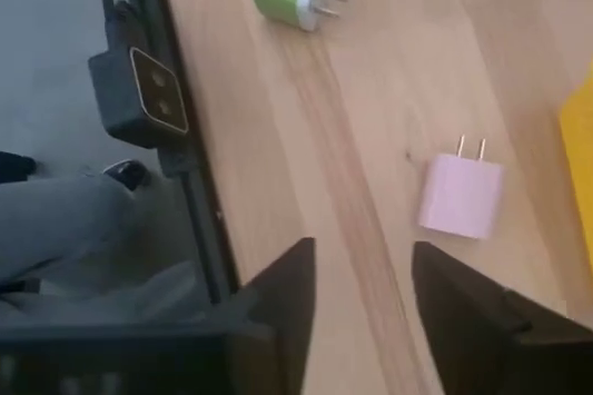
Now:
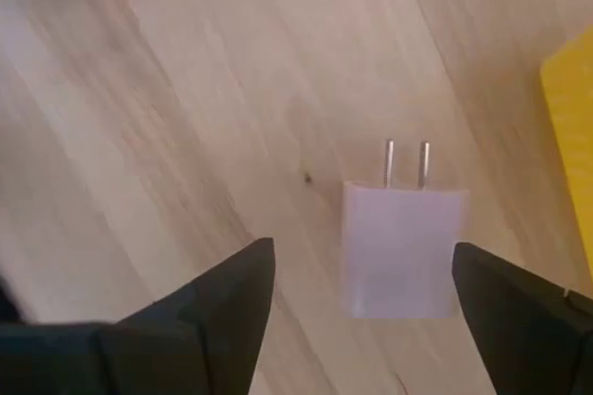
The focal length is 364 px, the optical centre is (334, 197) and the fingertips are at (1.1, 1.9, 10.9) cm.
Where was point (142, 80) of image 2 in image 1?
[326, 88]
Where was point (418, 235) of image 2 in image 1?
[473, 185]
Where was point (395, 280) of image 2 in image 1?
[455, 214]
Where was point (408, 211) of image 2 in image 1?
[469, 171]
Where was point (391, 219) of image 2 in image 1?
[458, 175]
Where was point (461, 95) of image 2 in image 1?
[507, 119]
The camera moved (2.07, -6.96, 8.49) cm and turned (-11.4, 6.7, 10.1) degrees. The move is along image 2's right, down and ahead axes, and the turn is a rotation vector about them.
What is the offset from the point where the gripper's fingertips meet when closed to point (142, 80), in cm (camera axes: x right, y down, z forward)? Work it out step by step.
Same point in image 1: (326, 88)
Lens distortion: small
Without the rotation = (326, 88) rotated by (11.4, -6.7, -10.1) degrees = (253, 9)
Shift in x = 253 - 142 = 111 px
Pixels from centre = 253 - 334 = -81 px
Depth = (focal length * move right - pixels from centre * move ahead) / shift = (364 * 2.07 - (-81) * 8.49) / 111 = (753.48 - (-687.69)) / 111 = 1441.17 / 111 = 13.0 cm
Right of the camera = (x - centre x) * depth / focal length = (142 - 334) * 13.0 / 364 = -6.9 cm
Down from the camera = (y - centre y) * depth / focal length = (80 - 197) * 13.0 / 364 = -4.2 cm
From the fingertips = (right, down, depth) - fingertips = (-6.9, -4.2, 13.0) - (1.1, 1.9, 10.9) = (-8.0, -6.1, 2.1) cm
Would closing now pinch that exact spot? no
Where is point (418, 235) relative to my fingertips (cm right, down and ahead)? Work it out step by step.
Same point in image 1: (473, 185)
Lens distortion: small
Without the rotation = (473, 185) rotated by (11.4, -6.7, -10.1) degrees = (419, 92)
Shift in y = 92 - 235 = -143 px
Pixels from centre = 92 - 197 = -105 px
Depth = (focal length * move down - pixels from centre * move ahead) / shift = (364 * (-6.96) - (-105) * 8.49) / (-143) = (-2533.44 - (-891.45)) / (-143) = -1641.99 / (-143) = 11.5 cm
Right of the camera = (x - centre x) * depth / focal length = (418 - 334) * 11.5 / 364 = 2.7 cm
Down from the camera = (y - centre y) * depth / focal length = (235 - 197) * 11.5 / 364 = 1.2 cm
From the fingertips = (right, down, depth) - fingertips = (2.7, 1.2, 11.5) - (1.1, 1.9, 10.9) = (1.6, -0.7, 0.6) cm
Would closing now pinch that exact spot? maybe
